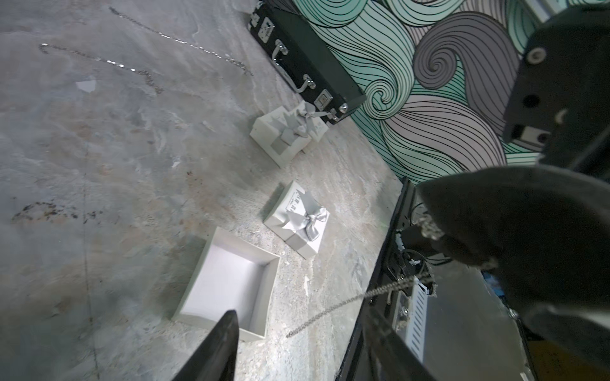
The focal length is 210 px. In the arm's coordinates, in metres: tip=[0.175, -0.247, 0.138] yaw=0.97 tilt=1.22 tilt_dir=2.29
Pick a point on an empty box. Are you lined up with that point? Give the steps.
Empty box: pixel (227, 280)
Spot straight below the gripper: (212, 344)
Gap right in the picture ~ 0.002 m
Gap up in the picture ~ 0.050 m
Picture right, in the arm's axes = (cos(yaw), sin(yaw)) = (cos(0.97), sin(0.97)) = (0.565, 0.825)
Picture up, in the arm's axes = (-sin(yaw), cos(yaw)) = (-0.825, 0.565)
Move = gap right * picture right + gap up * picture up = 0.002 * (0.565, 0.825) + 0.050 * (-0.825, 0.565) = (-0.040, 0.030) m
New position = tip + move = (0.175, -0.247) + (-0.040, 0.030) = (0.135, -0.217) m
Length of the move = sqrt((-0.040)**2 + 0.030**2) = 0.050 m
Lined up (within 0.02 m)? 0.050 >= 0.02, so no
